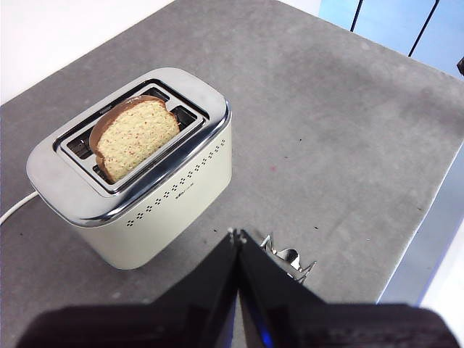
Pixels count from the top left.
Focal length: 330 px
Q1. Range to the bread seen at (139, 125)?
A1. About 0.383 m

Q2. For a two-finger grasp, how wide is the toaster seen at (129, 217)?
A2. About 0.249 m

Q3. Quick one: is the bread seen at (139, 125) under 0.14 m wide?
A3. Yep

Q4. What's the biggest dimension of the bread seen at (139, 125)?
A4. About 0.101 m

